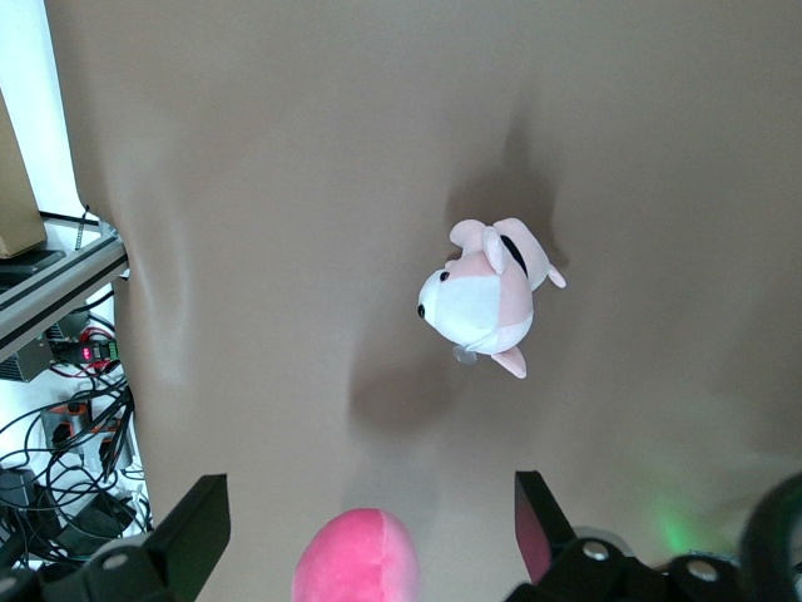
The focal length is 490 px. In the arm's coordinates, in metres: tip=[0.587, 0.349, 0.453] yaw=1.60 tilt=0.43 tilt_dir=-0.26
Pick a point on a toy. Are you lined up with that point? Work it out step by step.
Toy: pixel (474, 301)
Where the gripper would land: (439, 159)
Offset right in the picture ≈ 0.043 m
Offset up in the picture ≈ -0.096 m
Picture right, in the arm's axes = (cos(yaw), sin(yaw)) = (cos(1.60), sin(1.60)) = (-0.029, 1.000)
Picture up, in the arm's axes = (-sin(yaw), cos(yaw)) = (-1.000, -0.029)
Move = offset right × picture right + offset up × picture up = 0.043 × (-0.029, 1.000) + (-0.096) × (-1.000, -0.029) = (0.095, 0.046) m
Goal = tip + move = (0.587, 0.349) + (0.095, 0.046) = (0.682, 0.395) m
Distance to move = √(0.095² + 0.046²) = 0.106 m
Lined up (within 0.02 m)? 0.106 ≥ 0.02, so no
